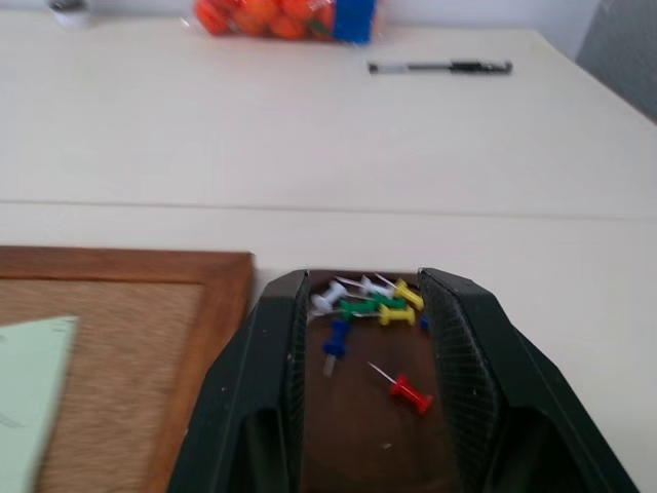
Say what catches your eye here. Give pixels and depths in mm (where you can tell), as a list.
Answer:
- pushpins [364, 302]: 169 mm
- tray [354, 421]

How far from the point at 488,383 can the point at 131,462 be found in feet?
0.351

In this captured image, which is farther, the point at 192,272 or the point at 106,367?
the point at 192,272

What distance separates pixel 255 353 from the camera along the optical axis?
65 mm

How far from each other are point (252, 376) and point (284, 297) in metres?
0.019

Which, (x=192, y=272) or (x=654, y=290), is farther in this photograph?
(x=654, y=290)

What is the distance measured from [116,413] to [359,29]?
0.440m

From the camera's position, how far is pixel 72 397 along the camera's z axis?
0.430 ft

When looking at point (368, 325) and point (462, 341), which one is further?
point (368, 325)

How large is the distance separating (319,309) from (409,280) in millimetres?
43

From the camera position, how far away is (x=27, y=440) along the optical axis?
0.121 m

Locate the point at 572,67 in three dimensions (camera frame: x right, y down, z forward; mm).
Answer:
(273, -197, 439)

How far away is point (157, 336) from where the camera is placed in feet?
0.490

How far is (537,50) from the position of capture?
18.65 inches

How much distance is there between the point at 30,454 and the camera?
11.8cm

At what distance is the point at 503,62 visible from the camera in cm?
44.0

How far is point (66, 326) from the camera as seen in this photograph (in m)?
0.151

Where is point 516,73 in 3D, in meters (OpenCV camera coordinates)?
(0.200, -0.180, 0.415)
